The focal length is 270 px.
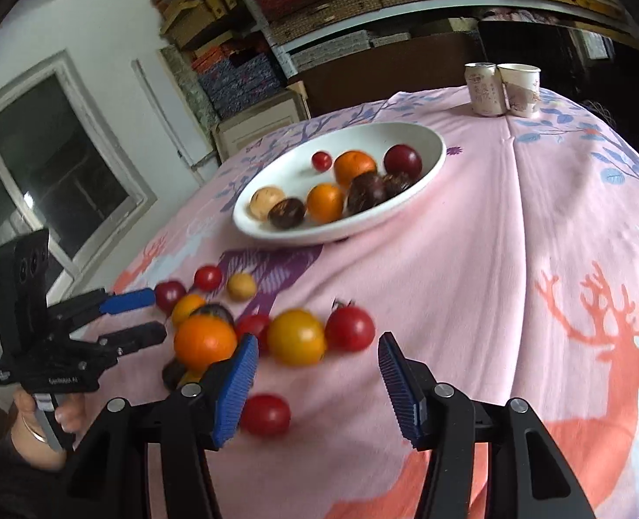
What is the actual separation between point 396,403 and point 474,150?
306 millimetres

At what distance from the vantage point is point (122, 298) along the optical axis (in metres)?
0.202

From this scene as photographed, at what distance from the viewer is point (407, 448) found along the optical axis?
10.2 centimetres

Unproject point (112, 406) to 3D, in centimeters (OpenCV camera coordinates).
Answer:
(-6.5, 4.5, 5.6)

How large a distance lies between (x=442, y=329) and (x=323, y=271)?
0.365ft

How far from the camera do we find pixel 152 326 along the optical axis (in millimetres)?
161

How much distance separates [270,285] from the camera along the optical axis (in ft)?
0.788

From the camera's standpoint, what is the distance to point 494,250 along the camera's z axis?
0.537 feet

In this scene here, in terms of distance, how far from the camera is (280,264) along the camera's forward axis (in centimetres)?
25.6

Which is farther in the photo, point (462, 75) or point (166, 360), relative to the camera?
point (462, 75)

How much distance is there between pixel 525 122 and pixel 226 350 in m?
0.461

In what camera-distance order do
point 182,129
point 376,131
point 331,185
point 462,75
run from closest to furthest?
point 331,185 < point 376,131 < point 462,75 < point 182,129

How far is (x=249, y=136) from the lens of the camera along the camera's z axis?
53.11 inches

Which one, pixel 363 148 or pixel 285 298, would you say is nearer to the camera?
pixel 285 298

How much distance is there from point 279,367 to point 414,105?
0.526 metres

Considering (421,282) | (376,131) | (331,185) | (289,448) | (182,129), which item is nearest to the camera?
(289,448)

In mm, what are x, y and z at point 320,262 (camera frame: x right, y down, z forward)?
(1, 3, 235)

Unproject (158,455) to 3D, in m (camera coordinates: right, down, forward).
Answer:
(-0.123, 0.146, 0.135)

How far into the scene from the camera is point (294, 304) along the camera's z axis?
0.693ft

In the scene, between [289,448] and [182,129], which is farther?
[182,129]

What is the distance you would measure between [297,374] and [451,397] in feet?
0.374

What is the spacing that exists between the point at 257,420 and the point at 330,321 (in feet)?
0.237

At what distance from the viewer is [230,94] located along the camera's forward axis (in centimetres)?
134.4
